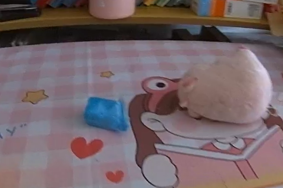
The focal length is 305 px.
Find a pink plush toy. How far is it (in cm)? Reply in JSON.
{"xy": [226, 93], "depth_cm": 31.8}
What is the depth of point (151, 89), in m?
0.406
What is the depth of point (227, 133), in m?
0.343
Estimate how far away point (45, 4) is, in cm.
54.4
